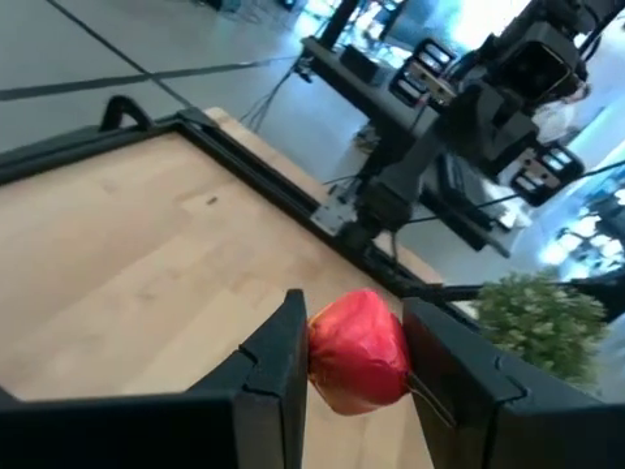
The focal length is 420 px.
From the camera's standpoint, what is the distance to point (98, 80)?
2.387 meters

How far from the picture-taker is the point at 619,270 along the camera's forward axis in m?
0.604

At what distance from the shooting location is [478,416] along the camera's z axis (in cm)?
6.4

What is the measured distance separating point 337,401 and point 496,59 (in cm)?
42.3

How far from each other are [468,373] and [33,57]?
277.3 cm

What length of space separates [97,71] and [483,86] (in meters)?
2.630

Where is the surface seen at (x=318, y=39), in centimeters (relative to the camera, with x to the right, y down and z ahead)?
(1.7, -54.5, 118.3)

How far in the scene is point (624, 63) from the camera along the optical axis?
167.31 inches

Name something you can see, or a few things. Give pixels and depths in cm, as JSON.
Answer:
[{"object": "red fruit", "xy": [357, 351], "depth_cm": 9.1}]

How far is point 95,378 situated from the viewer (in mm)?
366

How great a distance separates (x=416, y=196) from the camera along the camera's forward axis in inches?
26.73

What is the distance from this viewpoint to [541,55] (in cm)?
35.3

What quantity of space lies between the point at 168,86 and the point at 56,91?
0.775 metres

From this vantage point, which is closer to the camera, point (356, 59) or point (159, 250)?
point (159, 250)

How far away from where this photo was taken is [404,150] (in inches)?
41.69

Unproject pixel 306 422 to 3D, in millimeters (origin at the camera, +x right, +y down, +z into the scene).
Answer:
(-6, 201, 448)

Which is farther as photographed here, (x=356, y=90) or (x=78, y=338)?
(x=356, y=90)

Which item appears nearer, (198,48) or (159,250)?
(159,250)
